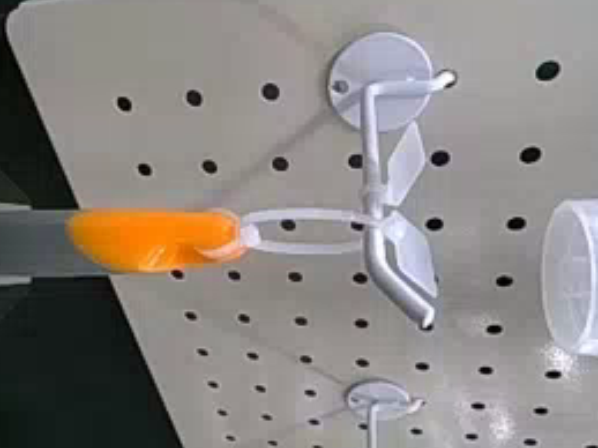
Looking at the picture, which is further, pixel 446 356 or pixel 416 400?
pixel 416 400

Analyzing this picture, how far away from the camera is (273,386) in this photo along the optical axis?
0.914 feet

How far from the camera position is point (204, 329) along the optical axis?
0.843ft

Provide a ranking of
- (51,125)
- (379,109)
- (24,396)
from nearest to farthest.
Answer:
1. (379,109)
2. (51,125)
3. (24,396)

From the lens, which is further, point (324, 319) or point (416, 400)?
point (416, 400)

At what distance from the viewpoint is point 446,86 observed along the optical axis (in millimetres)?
173

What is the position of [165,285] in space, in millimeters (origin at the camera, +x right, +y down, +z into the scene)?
(-67, 30, 241)

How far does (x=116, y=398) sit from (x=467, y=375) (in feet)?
0.76

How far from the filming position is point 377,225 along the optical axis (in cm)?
10.9

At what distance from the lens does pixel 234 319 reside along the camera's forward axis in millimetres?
250

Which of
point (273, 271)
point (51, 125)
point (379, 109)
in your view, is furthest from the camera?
point (273, 271)

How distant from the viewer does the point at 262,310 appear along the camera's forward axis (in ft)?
0.80

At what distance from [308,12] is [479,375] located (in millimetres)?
185

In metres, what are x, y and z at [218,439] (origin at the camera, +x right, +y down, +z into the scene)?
(-0.054, 0.144, 0.322)

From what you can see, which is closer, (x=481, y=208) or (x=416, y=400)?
(x=481, y=208)

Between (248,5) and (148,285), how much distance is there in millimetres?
142

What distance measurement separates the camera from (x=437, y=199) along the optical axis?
0.643 ft

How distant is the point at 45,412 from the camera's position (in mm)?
366

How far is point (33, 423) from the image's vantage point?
0.38m

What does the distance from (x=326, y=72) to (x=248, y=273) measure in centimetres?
9.9

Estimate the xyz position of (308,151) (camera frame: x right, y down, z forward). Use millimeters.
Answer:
(3, -27, 190)

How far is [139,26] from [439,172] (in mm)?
117

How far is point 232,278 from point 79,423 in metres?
0.24
